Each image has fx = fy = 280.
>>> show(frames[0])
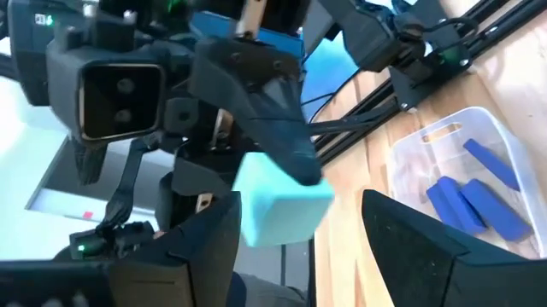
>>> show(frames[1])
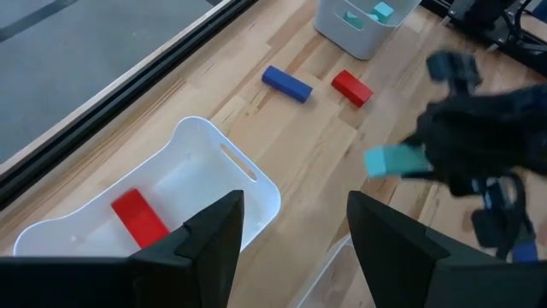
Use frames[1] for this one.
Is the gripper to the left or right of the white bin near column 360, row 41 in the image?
Left.
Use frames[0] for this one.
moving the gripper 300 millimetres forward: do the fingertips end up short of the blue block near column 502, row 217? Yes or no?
No.
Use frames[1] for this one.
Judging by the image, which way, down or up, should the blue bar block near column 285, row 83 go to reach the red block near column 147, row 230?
Down.
